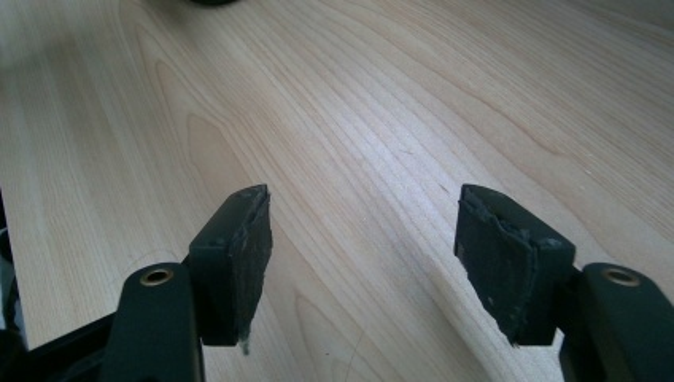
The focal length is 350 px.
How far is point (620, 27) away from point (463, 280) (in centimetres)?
14.8

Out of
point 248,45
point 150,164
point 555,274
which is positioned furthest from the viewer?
point 248,45

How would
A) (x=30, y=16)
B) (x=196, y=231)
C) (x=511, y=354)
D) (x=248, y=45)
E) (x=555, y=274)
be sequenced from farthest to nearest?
(x=30, y=16), (x=248, y=45), (x=196, y=231), (x=511, y=354), (x=555, y=274)

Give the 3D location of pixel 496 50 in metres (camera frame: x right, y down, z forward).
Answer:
(0.083, -0.073, 0.178)

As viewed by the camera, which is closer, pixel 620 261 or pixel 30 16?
pixel 620 261

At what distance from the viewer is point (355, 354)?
138 millimetres

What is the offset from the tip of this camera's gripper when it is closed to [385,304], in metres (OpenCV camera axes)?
(0.011, 0.041, 0.030)

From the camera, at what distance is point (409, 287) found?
143 millimetres

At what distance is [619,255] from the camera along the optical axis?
13.1cm

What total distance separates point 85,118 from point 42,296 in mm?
114

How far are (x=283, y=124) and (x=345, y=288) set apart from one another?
0.309 ft

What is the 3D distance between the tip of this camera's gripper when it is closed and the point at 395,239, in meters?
0.046

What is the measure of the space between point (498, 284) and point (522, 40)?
15.2cm

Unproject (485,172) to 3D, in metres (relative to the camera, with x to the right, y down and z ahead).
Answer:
(0.067, -0.008, 0.155)

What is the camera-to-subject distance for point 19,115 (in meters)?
0.244

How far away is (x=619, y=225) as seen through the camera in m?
0.135

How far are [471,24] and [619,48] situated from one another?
0.228ft

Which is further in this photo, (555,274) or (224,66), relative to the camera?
(224,66)

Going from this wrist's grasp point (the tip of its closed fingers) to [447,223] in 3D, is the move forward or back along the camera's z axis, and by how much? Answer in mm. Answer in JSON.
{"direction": "forward", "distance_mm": 37}

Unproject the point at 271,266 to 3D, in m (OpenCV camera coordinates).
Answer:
(-0.030, 0.035, 0.160)

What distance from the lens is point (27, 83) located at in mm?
257

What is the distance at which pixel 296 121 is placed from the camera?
188 mm

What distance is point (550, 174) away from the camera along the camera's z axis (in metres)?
0.148

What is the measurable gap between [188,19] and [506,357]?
274 mm

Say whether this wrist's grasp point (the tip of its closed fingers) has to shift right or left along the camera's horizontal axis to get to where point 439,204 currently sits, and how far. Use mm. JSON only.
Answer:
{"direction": "right", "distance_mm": 37}

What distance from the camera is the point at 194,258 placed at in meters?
0.067

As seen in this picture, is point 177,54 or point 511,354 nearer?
point 511,354
